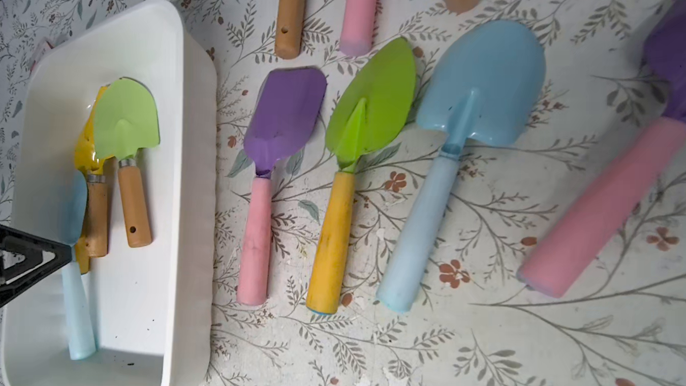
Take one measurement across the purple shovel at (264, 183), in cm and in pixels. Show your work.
Actual size ≈ 17.8 cm
Opposite edges: (239, 273), (297, 68)
Apparent size = sqrt((297 - 239)^2 + (273 - 68)^2) = 213 px
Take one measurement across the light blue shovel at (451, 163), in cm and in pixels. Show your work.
Actual size ≈ 20.3 cm
Opposite edges: (389, 307), (513, 21)
Apparent size = sqrt((513 - 389)^2 + (307 - 21)^2) = 312 px
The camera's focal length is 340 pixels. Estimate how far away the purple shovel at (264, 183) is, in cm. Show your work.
Distance = focal length * actual size / apparent size = 340 * 17.8 / 213 = 28.4 cm
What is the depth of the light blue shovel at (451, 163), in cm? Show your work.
Distance = focal length * actual size / apparent size = 340 * 20.3 / 312 = 22.1 cm
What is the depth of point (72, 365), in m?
0.385
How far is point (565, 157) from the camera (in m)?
0.220
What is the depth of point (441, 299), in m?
0.243
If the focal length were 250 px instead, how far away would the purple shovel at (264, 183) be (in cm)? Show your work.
Distance = focal length * actual size / apparent size = 250 * 17.8 / 213 = 20.9 cm
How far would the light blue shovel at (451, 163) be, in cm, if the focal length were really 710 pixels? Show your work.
Distance = focal length * actual size / apparent size = 710 * 20.3 / 312 = 46.2 cm
